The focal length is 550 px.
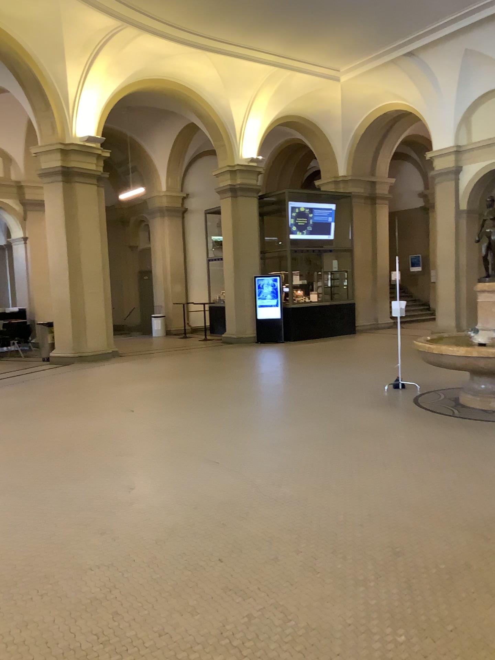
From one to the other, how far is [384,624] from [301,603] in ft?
1.34

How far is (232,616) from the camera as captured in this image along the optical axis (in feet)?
8.68

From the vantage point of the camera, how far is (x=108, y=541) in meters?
3.44

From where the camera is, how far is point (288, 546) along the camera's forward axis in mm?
3299

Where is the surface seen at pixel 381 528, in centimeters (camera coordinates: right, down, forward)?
(86, 131, 350)

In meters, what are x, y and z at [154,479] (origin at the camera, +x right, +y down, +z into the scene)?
(-0.75, 1.28, 4.47)

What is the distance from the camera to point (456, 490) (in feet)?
13.3

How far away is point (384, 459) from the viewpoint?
15.6ft

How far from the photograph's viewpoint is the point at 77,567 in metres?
3.14

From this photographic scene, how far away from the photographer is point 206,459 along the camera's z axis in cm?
492

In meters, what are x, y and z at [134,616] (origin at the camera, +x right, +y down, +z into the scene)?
(-0.55, 1.43, 2.67)

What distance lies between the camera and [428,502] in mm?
3863

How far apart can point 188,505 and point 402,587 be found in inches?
65.4

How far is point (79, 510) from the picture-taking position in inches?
154
